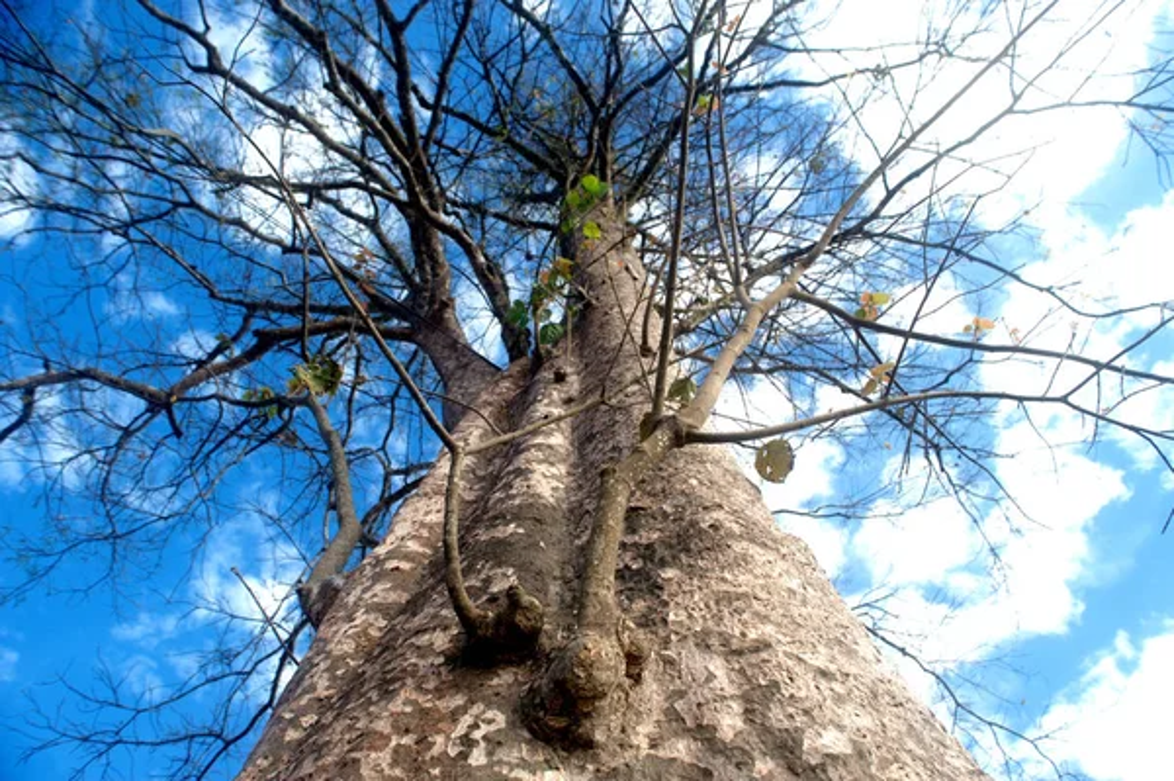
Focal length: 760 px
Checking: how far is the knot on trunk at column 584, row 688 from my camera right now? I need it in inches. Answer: 28.6in
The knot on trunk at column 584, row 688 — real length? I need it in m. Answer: 0.140m
